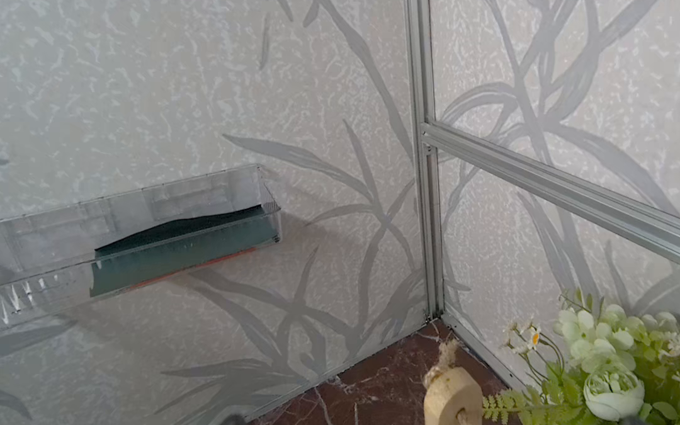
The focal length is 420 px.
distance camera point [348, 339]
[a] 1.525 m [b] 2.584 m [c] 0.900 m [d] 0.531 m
[c] 0.900 m
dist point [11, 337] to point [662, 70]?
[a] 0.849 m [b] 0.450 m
[a] 0.849 m
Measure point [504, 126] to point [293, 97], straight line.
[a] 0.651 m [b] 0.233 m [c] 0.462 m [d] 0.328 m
[d] 0.328 m
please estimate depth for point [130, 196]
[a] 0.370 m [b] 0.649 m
[b] 0.649 m
